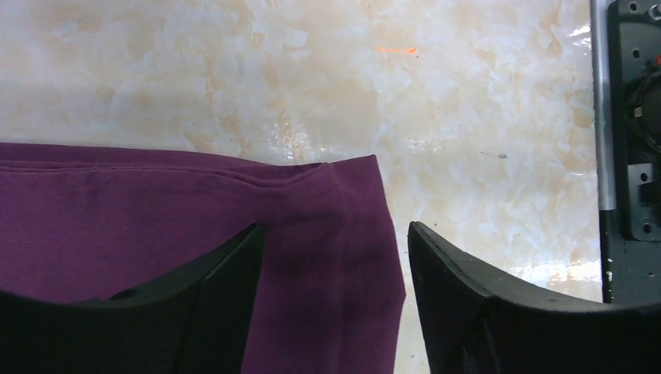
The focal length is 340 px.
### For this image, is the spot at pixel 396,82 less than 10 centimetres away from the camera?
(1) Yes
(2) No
2

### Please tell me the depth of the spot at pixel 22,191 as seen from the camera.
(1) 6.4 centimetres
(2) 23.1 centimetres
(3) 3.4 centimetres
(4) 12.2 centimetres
4

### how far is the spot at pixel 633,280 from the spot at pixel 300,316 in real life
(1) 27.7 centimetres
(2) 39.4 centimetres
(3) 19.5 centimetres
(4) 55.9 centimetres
1

